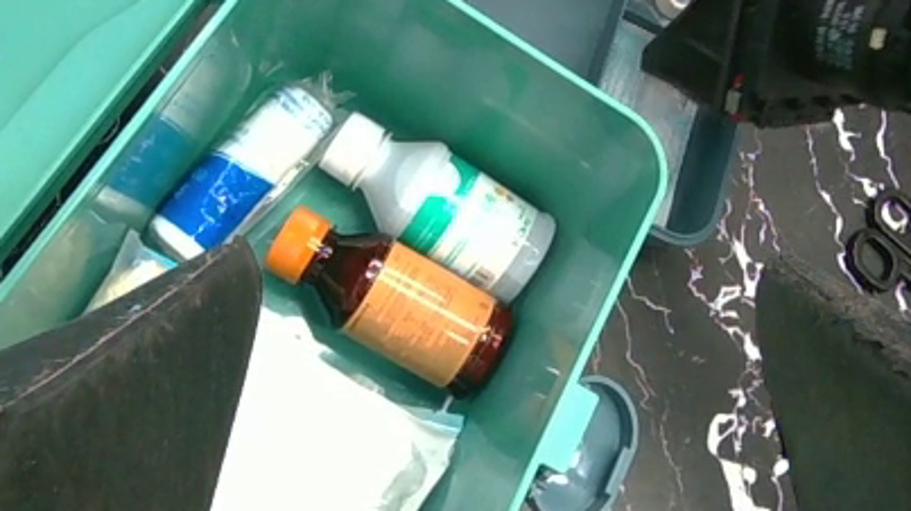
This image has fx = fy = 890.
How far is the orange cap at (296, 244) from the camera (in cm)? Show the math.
True size ≈ 2.8 cm
Edges: (278, 275), (315, 213)
Size in pixels = √((315 - 278)² + (275 - 213)²) = 72 px
Distance from the camera = focal length × true size / size in pixels = 890 × 2.8 / 72 = 34.6 cm
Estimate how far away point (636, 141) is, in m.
0.316
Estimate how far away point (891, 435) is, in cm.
9.5
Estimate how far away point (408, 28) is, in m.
0.326
